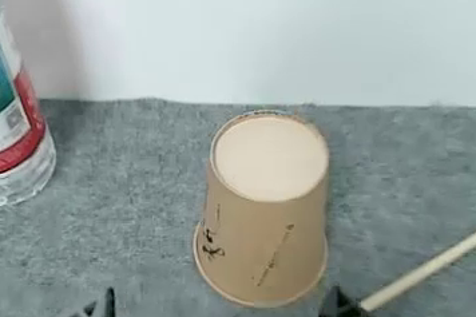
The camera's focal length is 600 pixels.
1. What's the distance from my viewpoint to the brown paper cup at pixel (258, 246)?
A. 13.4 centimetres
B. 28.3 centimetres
B
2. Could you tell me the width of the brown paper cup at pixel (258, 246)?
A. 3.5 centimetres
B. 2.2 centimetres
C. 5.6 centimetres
C
